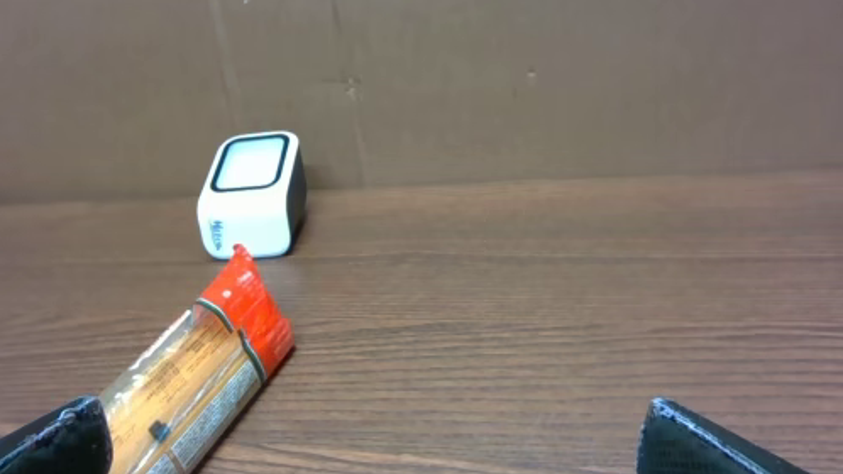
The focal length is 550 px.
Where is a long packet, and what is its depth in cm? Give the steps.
Location: (178, 396)
Edges: (135, 362), (221, 434)
Size in pixels = sqrt((221 - 135)^2 + (434 - 362)^2) = 112 px
Real size: about 6.4 cm
Depth = focal length * real size / size in pixels = 550 * 6.4 / 112 = 31.4 cm
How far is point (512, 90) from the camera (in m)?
0.579
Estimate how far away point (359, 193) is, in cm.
64.8
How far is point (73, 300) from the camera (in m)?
0.515
